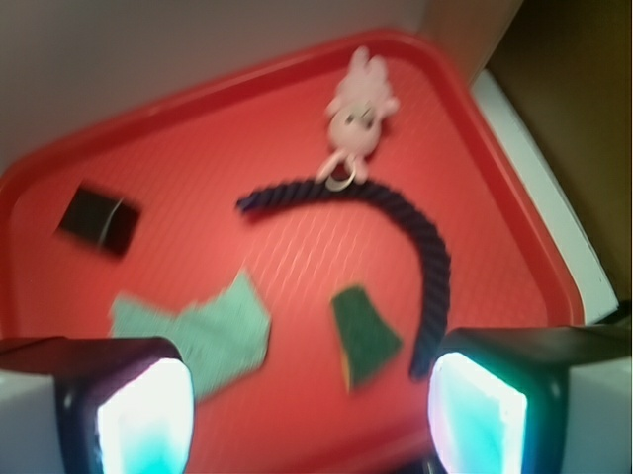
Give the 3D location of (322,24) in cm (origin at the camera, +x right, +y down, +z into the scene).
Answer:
(1.8, -18.0, 26.0)

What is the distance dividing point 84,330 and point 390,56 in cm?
33.5

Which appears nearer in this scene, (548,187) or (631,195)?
(631,195)

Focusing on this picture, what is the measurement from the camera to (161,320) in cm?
22.4

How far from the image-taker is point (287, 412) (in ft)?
0.692

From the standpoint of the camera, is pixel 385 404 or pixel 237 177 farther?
pixel 237 177

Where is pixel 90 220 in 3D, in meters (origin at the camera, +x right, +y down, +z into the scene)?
(-0.152, -0.015, 0.229)

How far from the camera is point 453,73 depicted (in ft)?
0.835

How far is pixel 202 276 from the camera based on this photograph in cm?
23.7

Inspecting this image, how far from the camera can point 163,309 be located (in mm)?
232

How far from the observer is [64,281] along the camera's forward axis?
0.241m

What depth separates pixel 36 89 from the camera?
0.718 ft

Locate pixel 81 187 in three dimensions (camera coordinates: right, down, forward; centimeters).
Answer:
(-16.5, -4.1, 23.7)

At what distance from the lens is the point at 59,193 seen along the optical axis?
0.261m

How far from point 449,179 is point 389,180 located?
0.153 feet

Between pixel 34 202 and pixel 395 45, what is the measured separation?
33.8 cm

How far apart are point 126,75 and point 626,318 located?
1.388 feet

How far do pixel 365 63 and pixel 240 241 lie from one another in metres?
0.170

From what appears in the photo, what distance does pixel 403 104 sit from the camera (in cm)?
26.8

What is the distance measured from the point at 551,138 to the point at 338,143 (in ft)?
0.555
